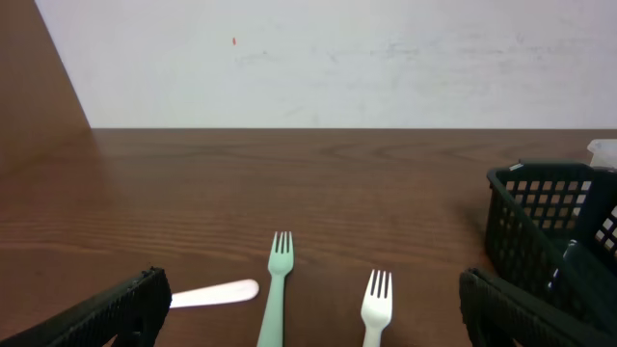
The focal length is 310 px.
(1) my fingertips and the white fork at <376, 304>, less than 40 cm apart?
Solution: Yes.
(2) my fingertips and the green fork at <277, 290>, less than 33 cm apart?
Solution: Yes.
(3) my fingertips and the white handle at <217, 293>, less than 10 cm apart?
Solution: No.
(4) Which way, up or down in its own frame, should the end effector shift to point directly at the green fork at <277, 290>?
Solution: Down.
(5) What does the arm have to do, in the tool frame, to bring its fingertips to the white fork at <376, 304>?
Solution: 5.8 cm to the right, 15.2 cm down, 12.6 cm forward.
